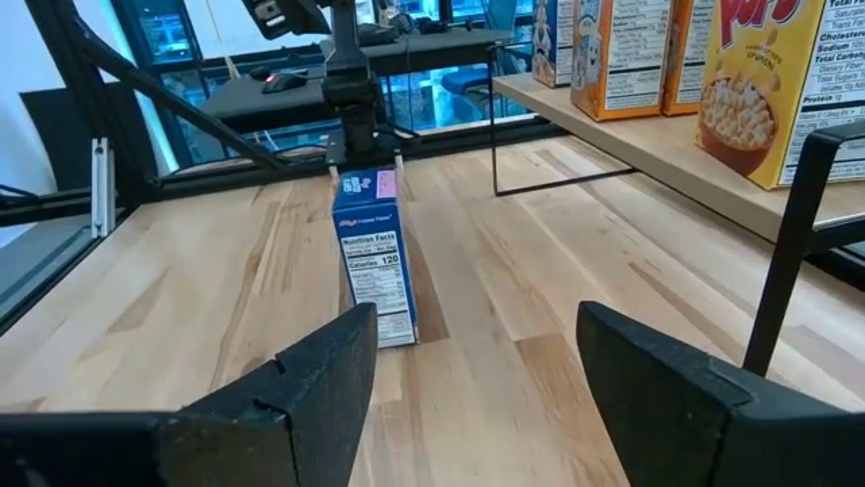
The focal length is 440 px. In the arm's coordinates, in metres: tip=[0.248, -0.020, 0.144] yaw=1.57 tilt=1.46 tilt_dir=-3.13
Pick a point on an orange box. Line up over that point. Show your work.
Orange box: at (619, 26)
Going straight down, the gripper lands: below the image
Error right in the image ~ 0.102 m
Error up in the image ~ 0.206 m
Image right, in the arm's axes = (cos(yaw), sin(yaw)) = (cos(1.57), sin(1.57)) = (0.001, 1.000)
Image up, in the arm's axes = (-sin(yaw), cos(yaw)) = (-1.000, 0.001)
Move = error right * image right + error up * image up = 0.102 * (0.001, 1.000) + 0.206 * (-1.000, 0.001) = (-0.206, 0.102) m
Goal = tip + move = (0.248, -0.020) + (-0.206, 0.102) = (0.042, 0.082) m
Distance to move = sqrt((-0.206)**2 + 0.102**2) = 0.230 m
Lined up before moving (within 0.02 m)? 0.230 >= 0.02, so no
